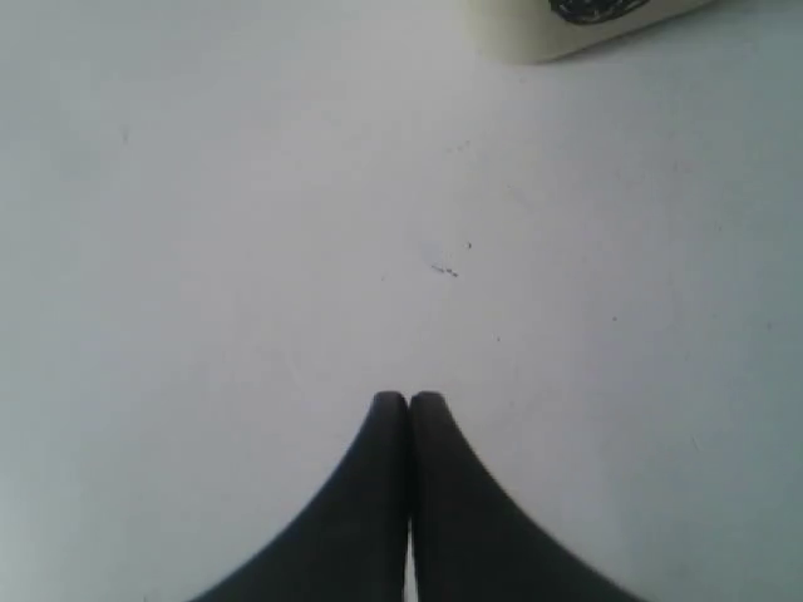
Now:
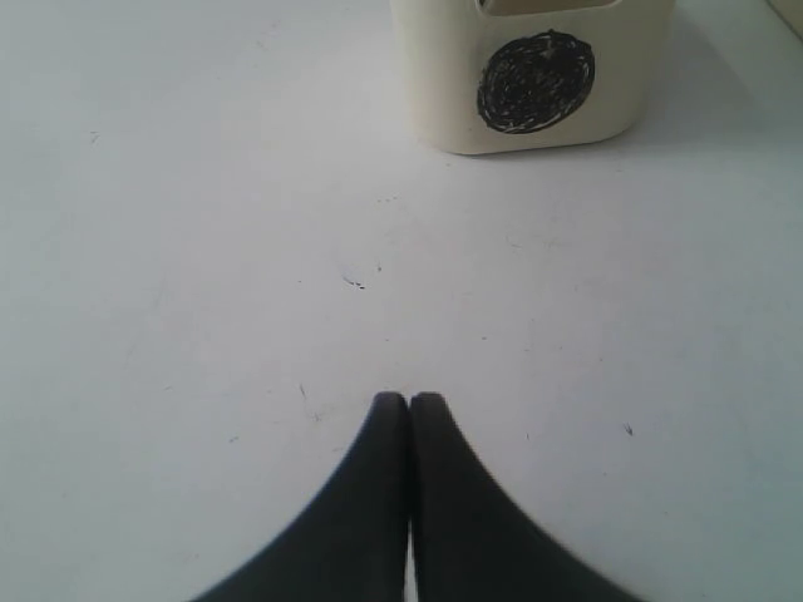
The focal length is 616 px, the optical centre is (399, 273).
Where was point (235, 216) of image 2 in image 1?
[292, 204]
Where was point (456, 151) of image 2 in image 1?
[529, 60]
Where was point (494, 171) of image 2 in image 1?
[581, 76]
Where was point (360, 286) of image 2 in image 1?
[450, 272]
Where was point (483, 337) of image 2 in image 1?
[611, 318]
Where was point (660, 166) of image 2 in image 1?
[800, 20]
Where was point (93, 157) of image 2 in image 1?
[130, 159]
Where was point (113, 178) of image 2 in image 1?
[156, 182]
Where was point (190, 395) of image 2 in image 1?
[295, 441]
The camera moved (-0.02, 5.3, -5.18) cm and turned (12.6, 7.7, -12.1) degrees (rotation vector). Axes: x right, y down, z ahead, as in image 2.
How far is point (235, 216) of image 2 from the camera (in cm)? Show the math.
Same point in image 1: (292, 204)
Lens distortion: small
With the camera's turn undone = (292, 204) rotated by (-12.6, -7.7, 12.1) degrees = (208, 309)
Shift in y = 309 - 216 = 93 px
Pixels from centre = 309 - 273 = 36 px
Depth = (focal length * move down - pixels from centre * move ahead) / shift = (616 * 5.3 - 36 * (-5.18)) / 93 = (3264.8 - (-186.48)) / 93 = 3451.28 / 93 = 37.1 cm
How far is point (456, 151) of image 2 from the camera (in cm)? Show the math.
Same point in image 1: (529, 60)
Lens distortion: small
With the camera's turn undone = (529, 60) rotated by (-12.6, -7.7, 12.1) degrees = (466, 226)
Shift in y = 226 - 151 = 75 px
Pixels from centre = 226 - 273 = -47 px
Depth = (focal length * move down - pixels from centre * move ahead) / shift = (616 * 5.3 - (-47) * (-5.18)) / 75 = (3264.8 - 243.46) / 75 = 3021.34 / 75 = 40.3 cm
